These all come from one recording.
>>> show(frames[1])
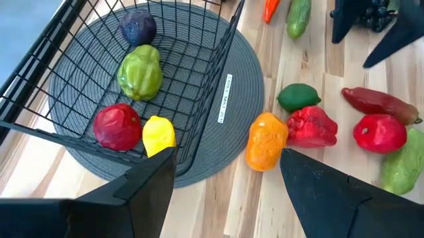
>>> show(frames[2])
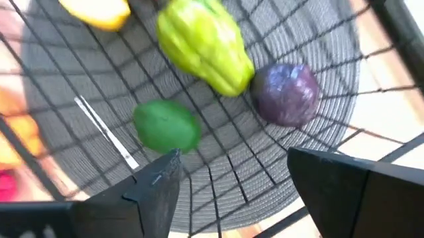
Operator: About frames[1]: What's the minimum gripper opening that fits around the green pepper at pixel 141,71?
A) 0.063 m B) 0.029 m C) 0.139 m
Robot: A
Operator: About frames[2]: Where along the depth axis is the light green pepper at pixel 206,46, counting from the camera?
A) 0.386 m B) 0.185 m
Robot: B
